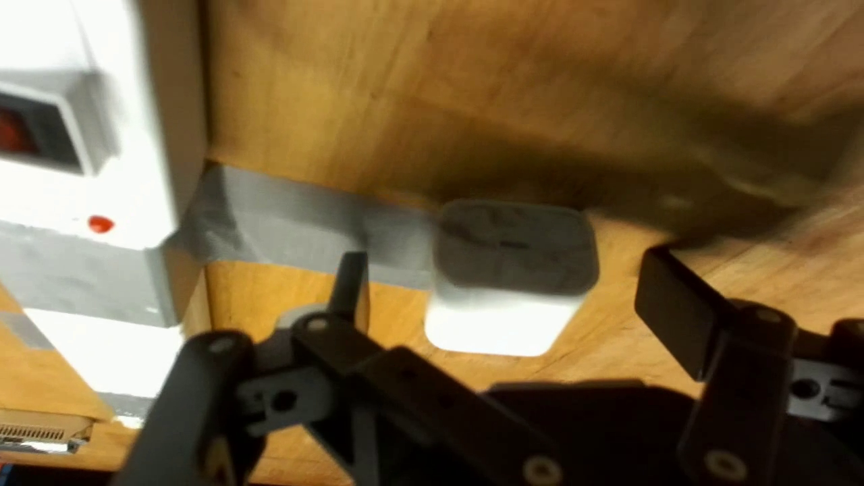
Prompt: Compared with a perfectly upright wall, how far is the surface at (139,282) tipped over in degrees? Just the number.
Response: 88

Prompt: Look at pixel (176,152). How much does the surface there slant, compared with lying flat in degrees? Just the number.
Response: 90

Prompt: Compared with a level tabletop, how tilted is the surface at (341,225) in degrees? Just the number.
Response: 3

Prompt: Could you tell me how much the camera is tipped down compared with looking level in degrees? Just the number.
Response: 34

